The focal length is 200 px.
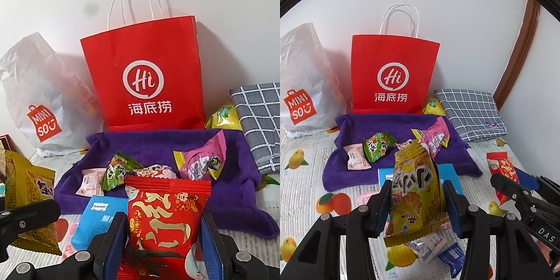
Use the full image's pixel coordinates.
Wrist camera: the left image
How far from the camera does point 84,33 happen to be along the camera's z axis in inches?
18.34

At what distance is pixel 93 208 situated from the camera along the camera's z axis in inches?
10.60

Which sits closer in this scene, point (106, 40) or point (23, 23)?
point (106, 40)

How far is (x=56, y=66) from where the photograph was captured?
1.393 feet

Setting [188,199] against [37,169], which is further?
[37,169]

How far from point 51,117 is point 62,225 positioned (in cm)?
25.8

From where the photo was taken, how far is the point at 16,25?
0.47 m

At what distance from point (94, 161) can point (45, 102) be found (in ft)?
0.59

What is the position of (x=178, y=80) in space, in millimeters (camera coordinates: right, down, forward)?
(73, -117, 379)

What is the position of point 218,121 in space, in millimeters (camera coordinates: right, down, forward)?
(169, -42, 418)

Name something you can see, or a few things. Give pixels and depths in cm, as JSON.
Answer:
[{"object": "red paper bag", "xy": [152, 80], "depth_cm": 39.2}, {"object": "red snack packet", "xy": [164, 225], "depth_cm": 9.8}]

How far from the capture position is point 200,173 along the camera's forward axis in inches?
12.25

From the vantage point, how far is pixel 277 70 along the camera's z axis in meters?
0.40

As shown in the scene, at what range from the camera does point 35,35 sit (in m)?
0.38

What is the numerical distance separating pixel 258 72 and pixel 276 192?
303 millimetres

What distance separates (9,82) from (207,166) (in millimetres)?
457

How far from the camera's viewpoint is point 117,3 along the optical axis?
1.334 ft

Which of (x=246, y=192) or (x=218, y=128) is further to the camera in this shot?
(x=218, y=128)
